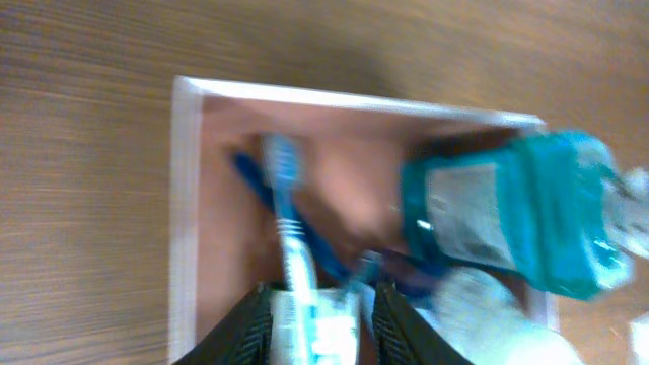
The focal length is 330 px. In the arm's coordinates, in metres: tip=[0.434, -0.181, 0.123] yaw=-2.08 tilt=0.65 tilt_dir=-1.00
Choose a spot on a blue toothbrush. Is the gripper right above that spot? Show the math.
Blue toothbrush: at (280, 150)
Spot straight below the gripper: (255, 252)
Error right in the picture ~ 0.011 m
Error up in the picture ~ 0.067 m
Picture right, in the arm's axes = (cos(yaw), sin(yaw)) = (cos(-2.08), sin(-2.08)) = (-0.487, -0.873)
Picture up, in the arm's axes = (-sin(yaw), cos(yaw)) = (0.873, -0.487)
Move = error right * picture right + error up * picture up = 0.011 * (-0.487, -0.873) + 0.067 * (0.873, -0.487) = (0.053, -0.042) m
Goal = tip + move = (0.434, -0.181) + (0.053, -0.042) = (0.487, -0.223) m
Distance to move = sqrt(0.053**2 + (-0.042)**2) = 0.068 m
Lined up (within 0.02 m)? 0.068 >= 0.02, so no
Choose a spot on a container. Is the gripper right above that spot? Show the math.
Container: at (233, 262)
Spot straight below the gripper: (255, 252)
Error right in the picture ~ -0.014 m
Error up in the picture ~ -0.006 m
Picture right, in the arm's axes = (cos(yaw), sin(yaw)) = (cos(-2.08), sin(-2.08)) = (-0.487, -0.873)
Picture up, in the arm's axes = (-sin(yaw), cos(yaw)) = (0.873, -0.487)
Move = error right * picture right + error up * picture up = -0.014 * (-0.487, -0.873) + (-0.006) * (0.873, -0.487) = (0.002, 0.015) m
Goal = tip + move = (0.434, -0.181) + (0.002, 0.015) = (0.436, -0.166) m
Distance to move = sqrt(0.002**2 + 0.015**2) = 0.015 m
Lined up (within 0.02 m)? 0.015 < 0.02, so yes
